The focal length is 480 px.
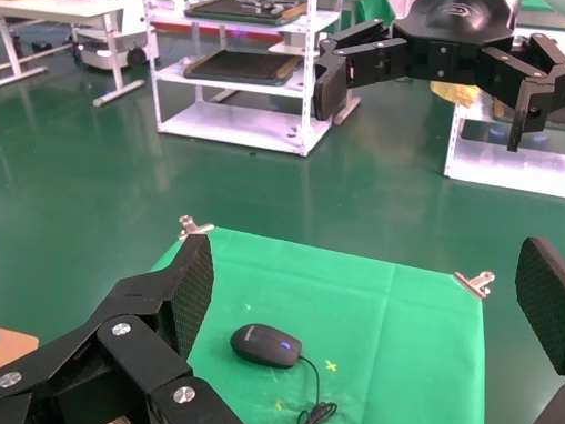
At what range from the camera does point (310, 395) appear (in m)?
0.66

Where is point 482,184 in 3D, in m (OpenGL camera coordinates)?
(1.037, 0.142, -2.404)

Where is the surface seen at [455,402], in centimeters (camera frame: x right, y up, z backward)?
(24.0, -26.4, -63.9)

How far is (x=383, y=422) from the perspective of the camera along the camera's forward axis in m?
0.62

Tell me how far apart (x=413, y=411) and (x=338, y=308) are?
0.710 ft

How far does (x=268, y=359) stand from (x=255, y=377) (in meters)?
0.03

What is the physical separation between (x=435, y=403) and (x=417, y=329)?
0.14 meters

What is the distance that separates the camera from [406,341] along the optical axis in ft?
2.41

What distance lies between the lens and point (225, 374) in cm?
69.5

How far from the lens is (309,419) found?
0.62m

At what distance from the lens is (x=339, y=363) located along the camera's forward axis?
2.314 ft

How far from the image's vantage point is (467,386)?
25.89 inches

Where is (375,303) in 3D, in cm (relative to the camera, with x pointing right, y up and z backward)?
(15.9, -15.6, -80.5)

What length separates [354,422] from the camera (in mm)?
622

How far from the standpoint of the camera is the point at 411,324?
0.76 m
